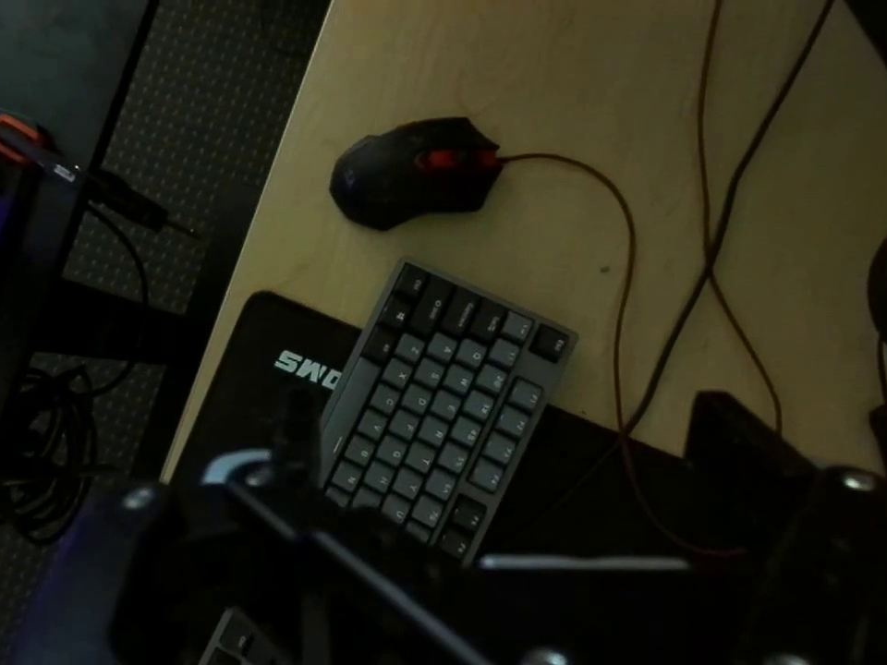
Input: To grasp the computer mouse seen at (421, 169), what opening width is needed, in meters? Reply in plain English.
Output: The span of the computer mouse seen at (421, 169) from edge to edge is 0.062 meters.
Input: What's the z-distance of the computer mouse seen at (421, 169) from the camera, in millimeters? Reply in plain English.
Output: Seen from the camera, the computer mouse seen at (421, 169) lies at a depth of 459 millimeters.
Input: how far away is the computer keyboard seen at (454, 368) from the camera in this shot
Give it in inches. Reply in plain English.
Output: In this image, the depth of the computer keyboard seen at (454, 368) is roughly 17.7 inches.
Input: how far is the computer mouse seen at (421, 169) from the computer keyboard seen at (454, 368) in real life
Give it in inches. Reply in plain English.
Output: The actual distance between the computer keyboard seen at (454, 368) and the computer mouse seen at (421, 169) is close to 5.4 inches.
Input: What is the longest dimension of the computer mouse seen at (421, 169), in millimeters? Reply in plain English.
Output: Measured end to end, the computer mouse seen at (421, 169) is approximately 118 millimeters.
